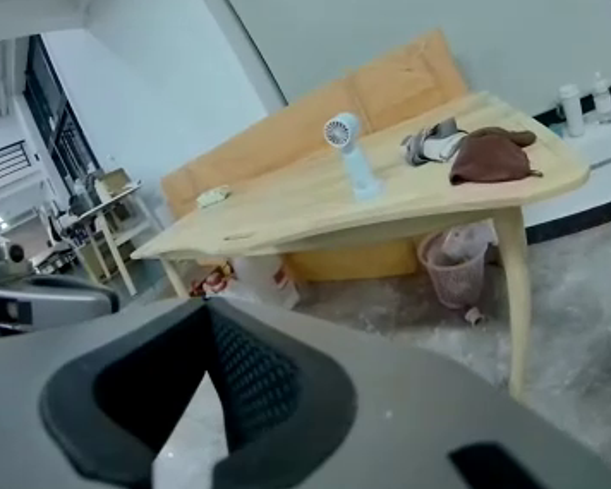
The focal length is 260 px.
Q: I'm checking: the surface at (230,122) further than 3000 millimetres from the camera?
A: No.
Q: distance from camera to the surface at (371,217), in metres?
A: 0.496 metres.
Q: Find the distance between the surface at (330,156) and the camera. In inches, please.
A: 41.2 inches.
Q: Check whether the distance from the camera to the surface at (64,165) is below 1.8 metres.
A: No.
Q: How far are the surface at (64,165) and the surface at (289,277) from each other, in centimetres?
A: 500.8 centimetres.
